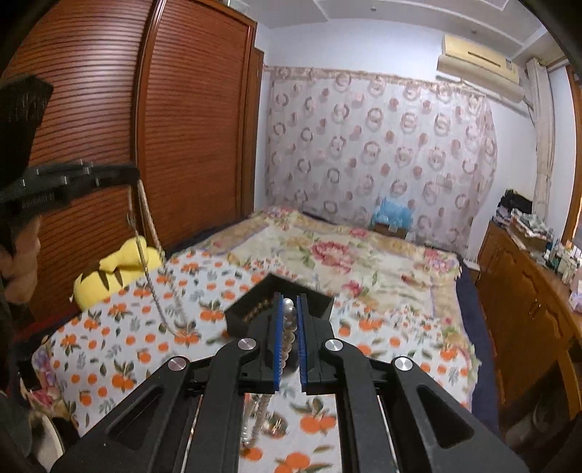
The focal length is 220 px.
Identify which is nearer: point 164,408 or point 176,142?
point 164,408

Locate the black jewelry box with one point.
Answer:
[255,295]

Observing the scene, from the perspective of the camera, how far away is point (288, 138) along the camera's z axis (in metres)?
2.109

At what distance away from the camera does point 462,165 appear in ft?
4.706

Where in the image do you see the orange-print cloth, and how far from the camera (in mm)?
(109,338), 276 mm

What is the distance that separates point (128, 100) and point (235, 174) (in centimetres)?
84.0

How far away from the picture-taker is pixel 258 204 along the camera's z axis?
254.0 cm

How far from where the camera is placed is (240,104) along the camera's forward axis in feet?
3.815

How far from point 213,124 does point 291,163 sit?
1.250 meters

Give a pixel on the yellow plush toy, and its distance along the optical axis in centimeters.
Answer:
[120, 262], 59.3 centimeters

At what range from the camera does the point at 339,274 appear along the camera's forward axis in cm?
101.9

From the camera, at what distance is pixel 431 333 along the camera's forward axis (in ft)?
2.201

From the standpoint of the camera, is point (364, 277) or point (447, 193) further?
point (447, 193)

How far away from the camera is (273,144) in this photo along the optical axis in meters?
2.206

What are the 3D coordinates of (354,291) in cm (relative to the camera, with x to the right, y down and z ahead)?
(27.1, 19.3, 90.7)

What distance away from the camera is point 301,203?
233.6cm

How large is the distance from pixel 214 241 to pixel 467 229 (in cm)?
208.7

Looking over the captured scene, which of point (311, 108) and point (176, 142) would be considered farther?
point (311, 108)

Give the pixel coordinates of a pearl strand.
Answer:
(289, 324)

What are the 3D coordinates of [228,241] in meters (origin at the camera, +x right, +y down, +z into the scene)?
(-0.309, -0.021, 1.100)

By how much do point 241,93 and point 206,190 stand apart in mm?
650
